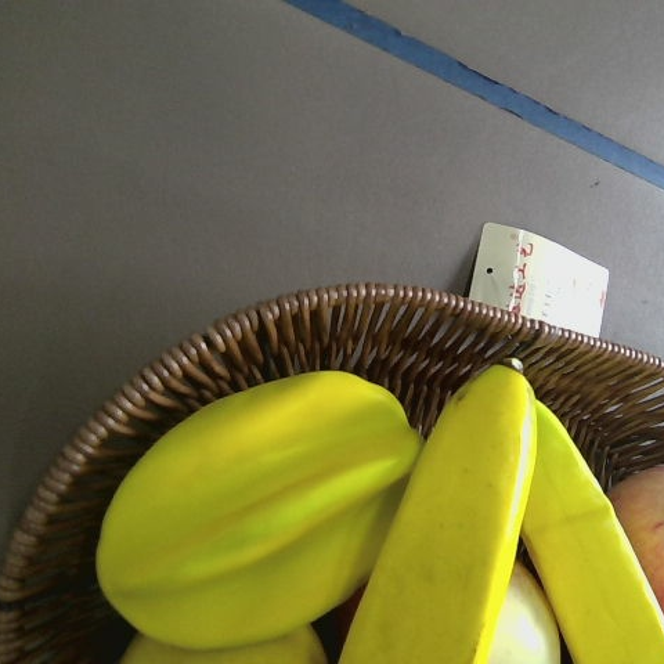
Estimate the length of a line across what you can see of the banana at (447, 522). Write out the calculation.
Actual size: about 3.6 cm
Edges: (401, 506), (517, 547)
Apparent size = sqrt((517 - 401)^2 + (547 - 506)^2) = 123 px
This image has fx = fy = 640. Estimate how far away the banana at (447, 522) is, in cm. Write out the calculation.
Depth = focal length * actual size / apparent size = 640 * 3.6 / 123 = 18.7 cm
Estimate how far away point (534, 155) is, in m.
0.279
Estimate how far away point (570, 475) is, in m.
0.229
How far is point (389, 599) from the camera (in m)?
0.180
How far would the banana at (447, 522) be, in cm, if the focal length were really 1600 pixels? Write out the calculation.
Depth = focal length * actual size / apparent size = 1600 * 3.6 / 123 = 46.8 cm
